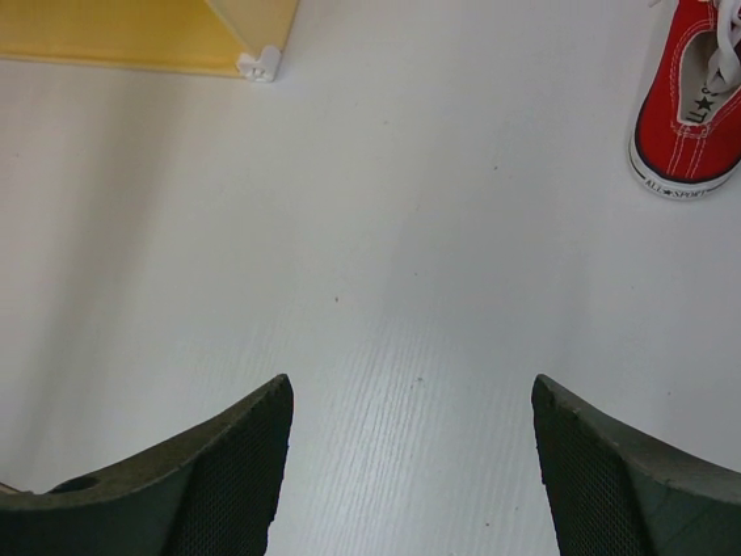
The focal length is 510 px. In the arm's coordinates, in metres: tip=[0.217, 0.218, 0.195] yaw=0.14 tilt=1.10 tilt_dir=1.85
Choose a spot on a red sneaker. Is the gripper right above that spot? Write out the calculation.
Red sneaker: at (731, 49)
Where the gripper would land: (488, 408)
Gap right in the picture ~ 0.147 m
Gap up in the picture ~ 0.187 m
Picture right, in the arm's axes = (cos(yaw), sin(yaw)) = (cos(0.14), sin(0.14)) = (0.990, 0.140)
Picture up, in the arm's axes = (-sin(yaw), cos(yaw)) = (-0.140, 0.990)
Move = gap right * picture right + gap up * picture up = 0.147 * (0.990, 0.140) + 0.187 * (-0.140, 0.990) = (0.119, 0.206) m
Goal = tip + move = (0.217, 0.218) + (0.119, 0.206) = (0.336, 0.424) m
Distance to move = sqrt(0.119**2 + 0.206**2) = 0.238 m
Lined up (within 0.02 m)? 0.238 >= 0.02, so no
